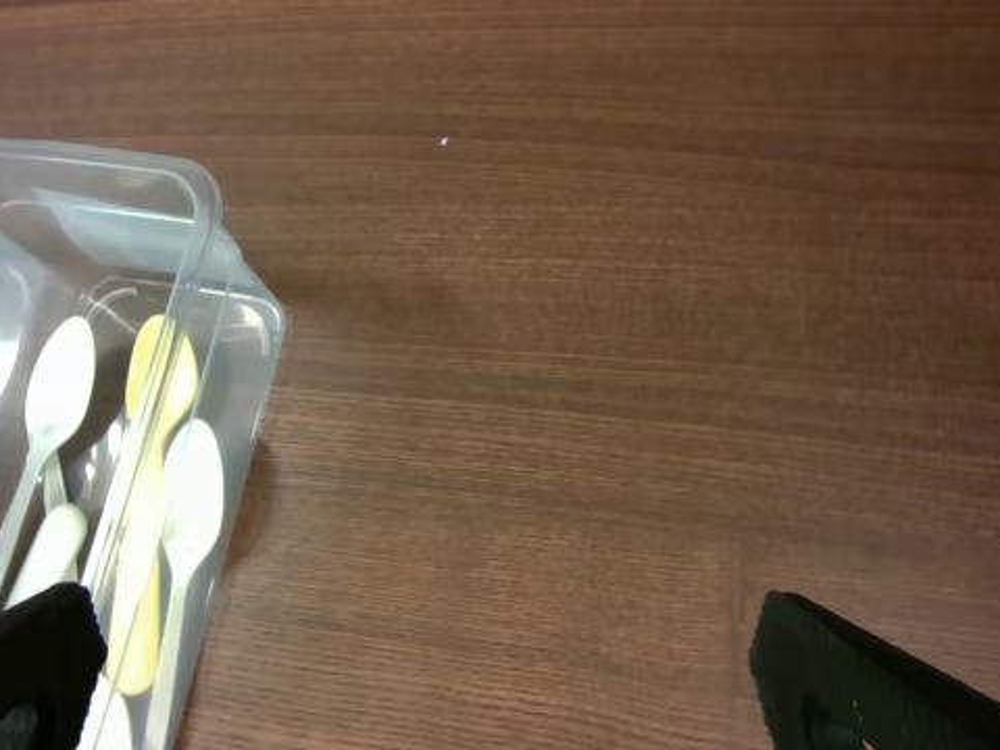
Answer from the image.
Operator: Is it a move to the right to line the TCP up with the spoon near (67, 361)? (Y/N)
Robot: N.
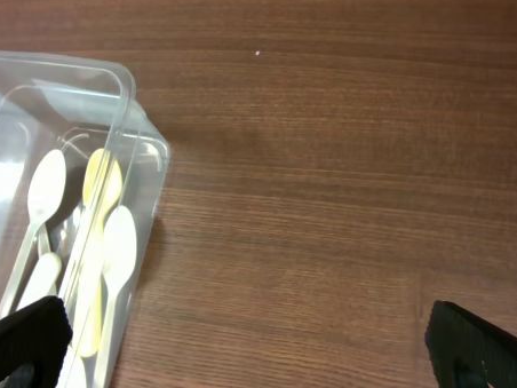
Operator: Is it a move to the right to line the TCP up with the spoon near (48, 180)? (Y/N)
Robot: N.
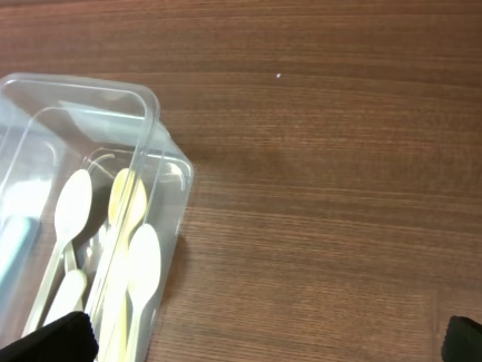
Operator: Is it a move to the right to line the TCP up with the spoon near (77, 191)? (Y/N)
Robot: N.
